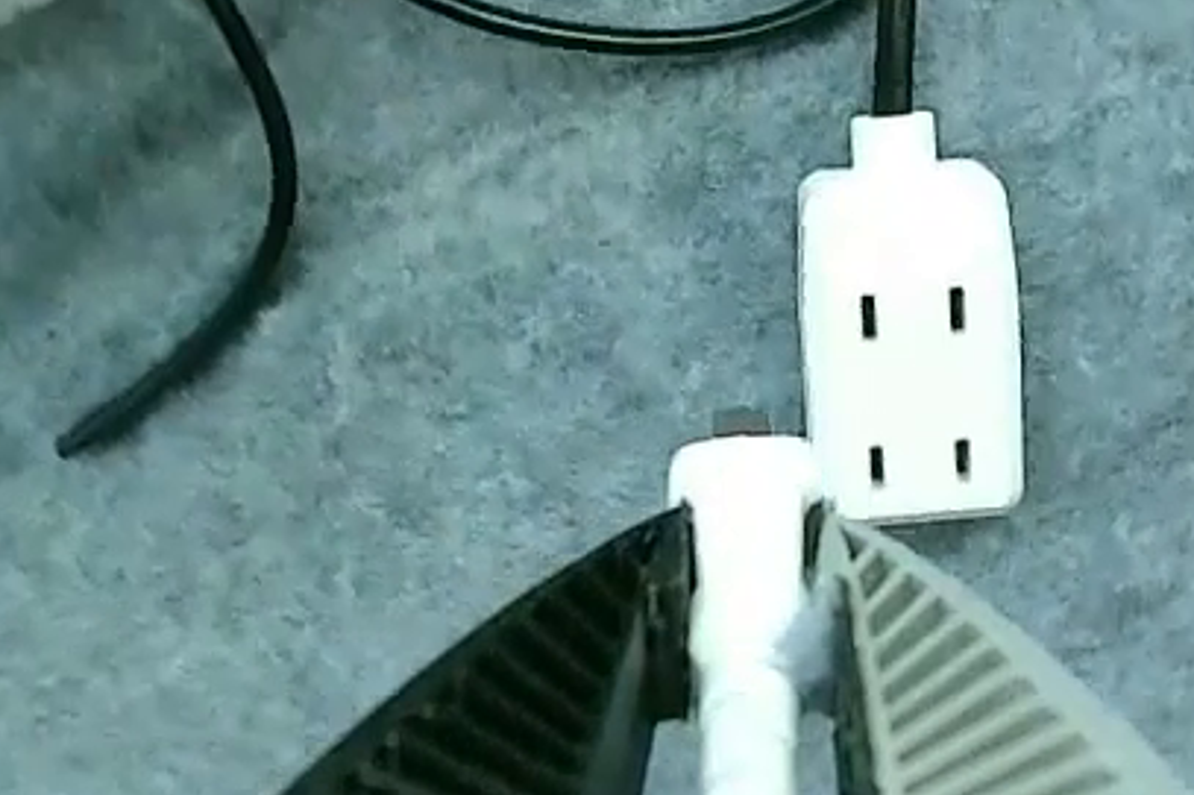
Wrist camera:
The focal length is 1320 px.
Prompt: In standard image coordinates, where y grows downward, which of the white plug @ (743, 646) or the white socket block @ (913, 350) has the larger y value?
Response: The white plug.

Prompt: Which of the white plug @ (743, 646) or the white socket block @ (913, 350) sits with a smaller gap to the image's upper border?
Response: The white socket block.

